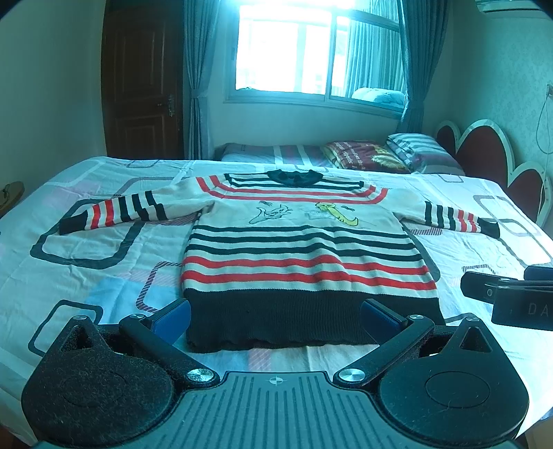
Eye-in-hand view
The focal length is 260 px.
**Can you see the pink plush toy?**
no

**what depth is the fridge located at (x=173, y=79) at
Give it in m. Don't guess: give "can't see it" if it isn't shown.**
can't see it

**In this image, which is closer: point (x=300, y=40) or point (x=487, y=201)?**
point (x=487, y=201)

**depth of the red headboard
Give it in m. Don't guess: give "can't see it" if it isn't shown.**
1.41

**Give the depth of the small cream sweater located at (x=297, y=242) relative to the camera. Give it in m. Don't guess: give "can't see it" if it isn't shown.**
0.47

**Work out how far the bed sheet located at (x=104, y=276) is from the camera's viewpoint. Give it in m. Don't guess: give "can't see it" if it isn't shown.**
0.36

